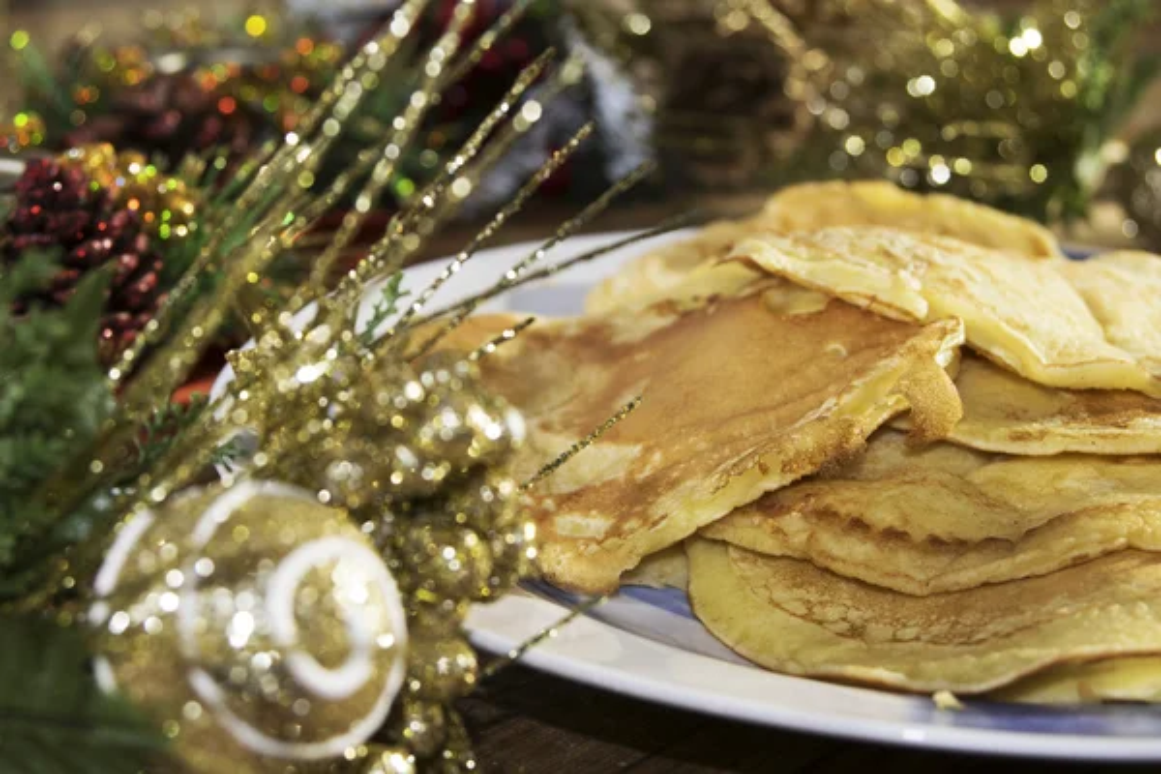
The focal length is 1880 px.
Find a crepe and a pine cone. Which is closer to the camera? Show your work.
Crepe: at (701, 413), depth ≈ 46.1 cm
Pine cone: at (171, 120), depth ≈ 67.6 cm
Depths: 46.1 < 67.6
Closer to the camera: crepe
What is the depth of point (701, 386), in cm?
47.0
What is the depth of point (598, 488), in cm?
45.3
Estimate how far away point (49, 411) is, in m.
0.320
